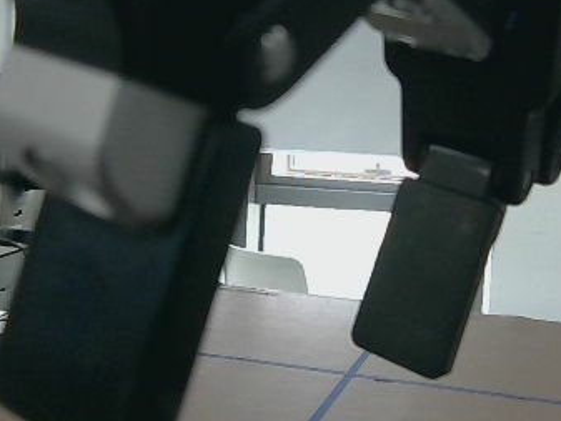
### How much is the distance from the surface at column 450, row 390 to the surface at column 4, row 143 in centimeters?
84.6 centimetres.

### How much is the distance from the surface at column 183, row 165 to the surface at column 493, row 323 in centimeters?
117.1 centimetres.

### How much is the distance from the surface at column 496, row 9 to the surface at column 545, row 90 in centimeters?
2.1 centimetres.

